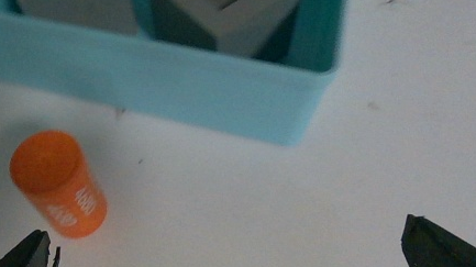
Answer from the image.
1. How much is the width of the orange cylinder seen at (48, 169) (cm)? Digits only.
4.1
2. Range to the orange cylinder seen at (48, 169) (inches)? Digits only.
10.5
